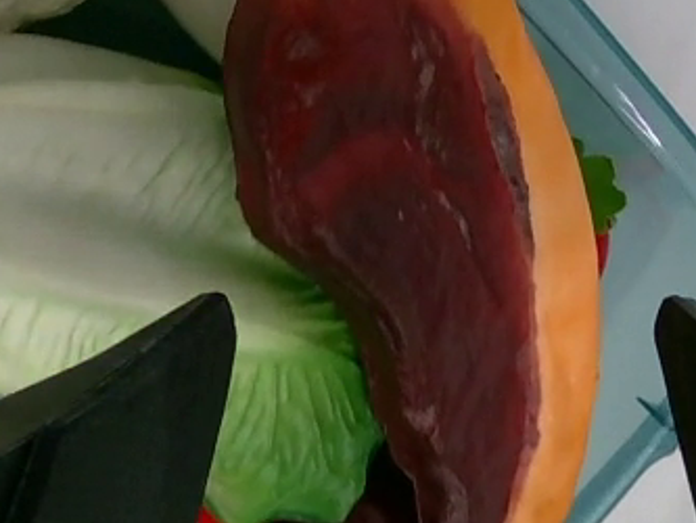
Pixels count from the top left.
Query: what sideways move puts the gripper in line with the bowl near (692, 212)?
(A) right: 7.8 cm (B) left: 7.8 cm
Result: (A) right: 7.8 cm
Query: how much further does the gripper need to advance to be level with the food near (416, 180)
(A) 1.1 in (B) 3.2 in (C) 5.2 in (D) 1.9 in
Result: (D) 1.9 in
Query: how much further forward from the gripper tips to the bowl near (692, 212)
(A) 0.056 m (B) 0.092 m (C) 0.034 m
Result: (B) 0.092 m
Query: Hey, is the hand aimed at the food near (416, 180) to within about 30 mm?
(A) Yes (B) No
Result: (A) Yes
